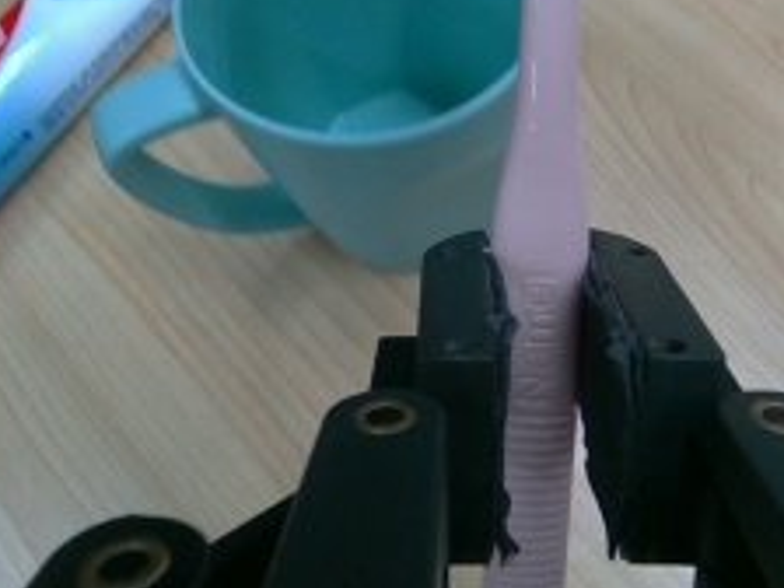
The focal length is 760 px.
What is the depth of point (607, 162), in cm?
26.1
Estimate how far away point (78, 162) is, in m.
0.27
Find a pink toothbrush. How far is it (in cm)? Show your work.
Pixel: (540, 183)
Edge pixels: (494, 251), (585, 253)
Apparent size = √((585 - 494)² + (253 - 251)²) = 91 px
Real size ≈ 1.1 cm
Distance from the camera = focal length · real size / apparent size = 760 · 1.1 / 91 = 9.2 cm
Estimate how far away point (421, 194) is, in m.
0.18
